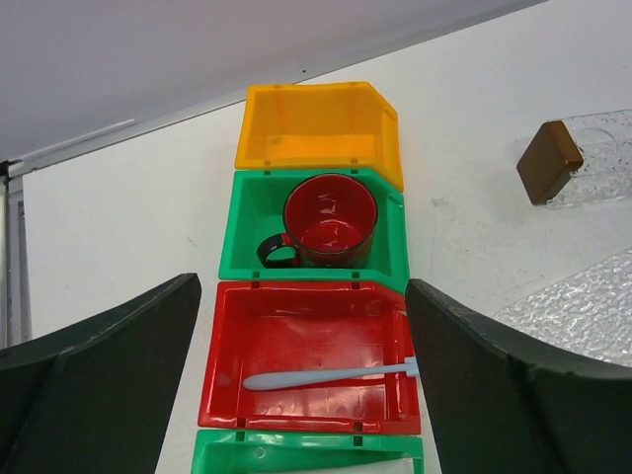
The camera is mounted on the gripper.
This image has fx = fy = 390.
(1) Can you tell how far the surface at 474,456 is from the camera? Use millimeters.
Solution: around 85 mm
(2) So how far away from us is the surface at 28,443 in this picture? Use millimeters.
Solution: around 65 mm
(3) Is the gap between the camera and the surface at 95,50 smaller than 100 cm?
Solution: yes
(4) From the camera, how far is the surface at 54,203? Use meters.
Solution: around 0.497 m
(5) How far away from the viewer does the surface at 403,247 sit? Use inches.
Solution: around 15.7 in
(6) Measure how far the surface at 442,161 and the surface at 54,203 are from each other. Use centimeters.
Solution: around 50.0 cm
